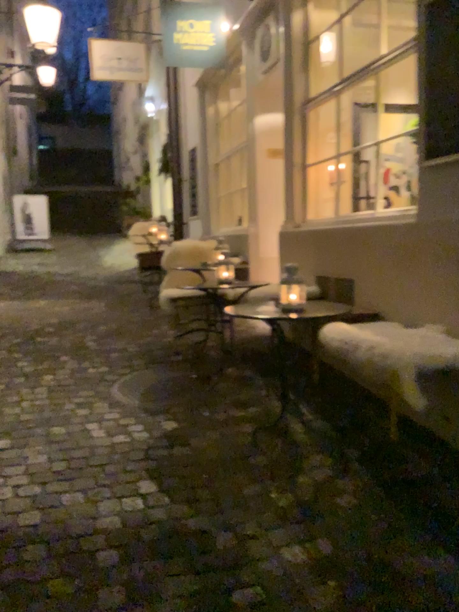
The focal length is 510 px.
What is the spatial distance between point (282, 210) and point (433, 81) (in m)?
2.08

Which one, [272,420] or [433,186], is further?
[272,420]

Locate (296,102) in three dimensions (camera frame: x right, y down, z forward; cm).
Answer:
(56, -161, 421)

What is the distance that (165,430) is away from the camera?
2826 mm

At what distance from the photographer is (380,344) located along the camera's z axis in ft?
7.93

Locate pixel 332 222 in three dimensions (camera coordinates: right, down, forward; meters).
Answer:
(0.71, -0.53, 3.52)

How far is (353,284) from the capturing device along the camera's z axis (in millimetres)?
3285

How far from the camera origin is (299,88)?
165 inches

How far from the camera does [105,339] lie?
449cm

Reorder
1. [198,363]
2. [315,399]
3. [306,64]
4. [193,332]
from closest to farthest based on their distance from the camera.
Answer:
[315,399], [198,363], [306,64], [193,332]

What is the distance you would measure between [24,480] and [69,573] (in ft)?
2.20

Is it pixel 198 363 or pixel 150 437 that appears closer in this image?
pixel 150 437

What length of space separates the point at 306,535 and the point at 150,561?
1.92 feet

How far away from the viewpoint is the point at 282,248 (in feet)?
14.0

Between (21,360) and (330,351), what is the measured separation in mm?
2358

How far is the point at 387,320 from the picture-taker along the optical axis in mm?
2898

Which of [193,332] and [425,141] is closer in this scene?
[425,141]

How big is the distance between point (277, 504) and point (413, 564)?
1.91ft

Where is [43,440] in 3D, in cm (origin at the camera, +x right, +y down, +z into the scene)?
(-96, 73, 265)

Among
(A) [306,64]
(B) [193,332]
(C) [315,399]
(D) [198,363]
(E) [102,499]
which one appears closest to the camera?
(E) [102,499]

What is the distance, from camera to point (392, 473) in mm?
2318

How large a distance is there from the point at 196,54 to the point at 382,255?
2.75 metres

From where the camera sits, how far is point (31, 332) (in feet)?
14.9
